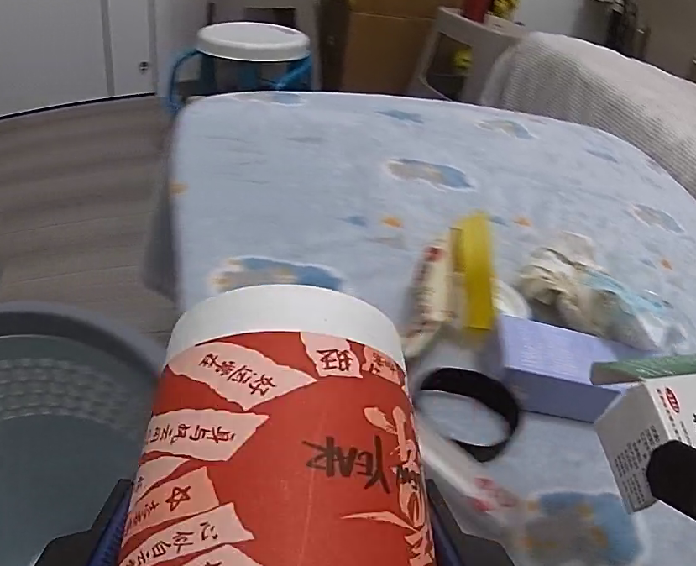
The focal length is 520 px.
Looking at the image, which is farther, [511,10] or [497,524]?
[511,10]

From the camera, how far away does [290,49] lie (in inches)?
43.50

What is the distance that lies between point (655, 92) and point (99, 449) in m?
1.078

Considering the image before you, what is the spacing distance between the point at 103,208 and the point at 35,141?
56.1 centimetres

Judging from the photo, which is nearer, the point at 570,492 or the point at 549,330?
the point at 570,492

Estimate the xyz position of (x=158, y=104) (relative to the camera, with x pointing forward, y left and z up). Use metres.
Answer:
(1.679, 0.644, 0.658)

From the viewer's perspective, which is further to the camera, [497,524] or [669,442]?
[497,524]

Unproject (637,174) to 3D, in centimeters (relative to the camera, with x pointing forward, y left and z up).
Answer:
(64.4, -41.3, 16.9)

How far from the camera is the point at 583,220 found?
1.591 feet

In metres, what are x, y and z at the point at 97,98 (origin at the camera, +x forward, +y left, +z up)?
(1.650, 0.874, 0.712)

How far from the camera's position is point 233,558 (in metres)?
0.064

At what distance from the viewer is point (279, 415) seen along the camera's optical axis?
79 mm

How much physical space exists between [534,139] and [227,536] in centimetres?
66.4

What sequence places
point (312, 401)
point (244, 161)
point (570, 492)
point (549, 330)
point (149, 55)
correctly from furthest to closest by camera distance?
point (149, 55), point (244, 161), point (549, 330), point (570, 492), point (312, 401)

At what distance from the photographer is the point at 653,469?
13.4 centimetres

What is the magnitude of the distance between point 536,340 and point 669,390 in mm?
132

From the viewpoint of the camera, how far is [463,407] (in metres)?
0.277

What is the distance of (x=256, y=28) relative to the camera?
117.0 centimetres

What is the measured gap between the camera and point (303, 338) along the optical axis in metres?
0.090

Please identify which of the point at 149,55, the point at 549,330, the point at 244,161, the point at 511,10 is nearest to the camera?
the point at 549,330

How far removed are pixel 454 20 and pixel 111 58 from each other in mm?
1140

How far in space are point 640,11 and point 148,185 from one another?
6.102 ft

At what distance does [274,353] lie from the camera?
0.286 feet
